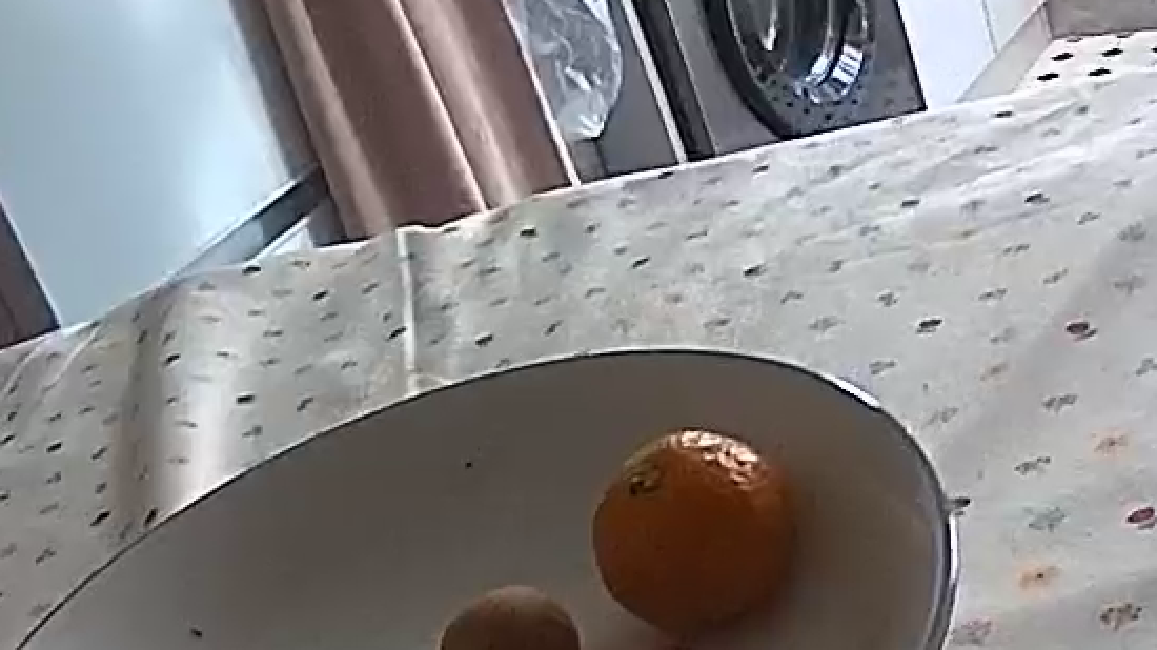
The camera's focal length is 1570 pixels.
the orange at pixel (688, 529) est. width: 4cm
the bowl at pixel (268, 615)/the orange at pixel (688, 529) closer to camera: the orange
